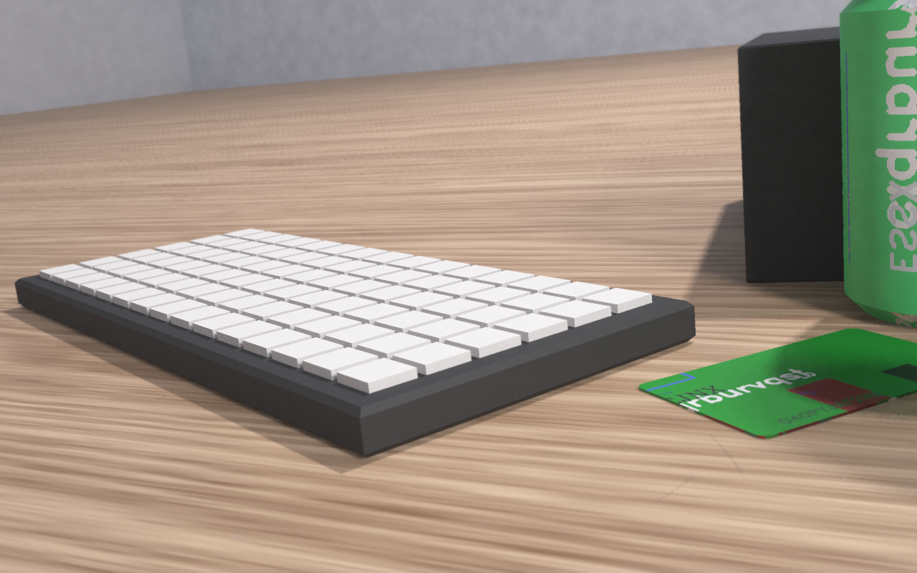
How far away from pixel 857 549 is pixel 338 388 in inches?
5.56

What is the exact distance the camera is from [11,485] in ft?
0.935

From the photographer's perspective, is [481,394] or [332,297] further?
[332,297]

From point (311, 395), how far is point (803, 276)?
21.3 cm

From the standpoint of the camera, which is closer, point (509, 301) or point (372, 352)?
point (372, 352)

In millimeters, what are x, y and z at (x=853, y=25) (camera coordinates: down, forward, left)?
(-82, 338, -124)

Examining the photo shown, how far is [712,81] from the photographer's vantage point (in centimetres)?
176.4

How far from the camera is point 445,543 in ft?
0.748

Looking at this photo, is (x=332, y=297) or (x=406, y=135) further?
(x=406, y=135)

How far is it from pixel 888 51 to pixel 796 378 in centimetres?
10.5

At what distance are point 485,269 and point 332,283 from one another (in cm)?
5.9

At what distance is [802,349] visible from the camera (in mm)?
332

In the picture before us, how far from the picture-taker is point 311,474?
0.273 m

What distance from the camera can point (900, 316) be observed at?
343 mm

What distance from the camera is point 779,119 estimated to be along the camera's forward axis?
40.4cm

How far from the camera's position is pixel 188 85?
4846 millimetres

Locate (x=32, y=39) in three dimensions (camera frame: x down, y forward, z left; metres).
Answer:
(-0.936, 4.077, 1.610)
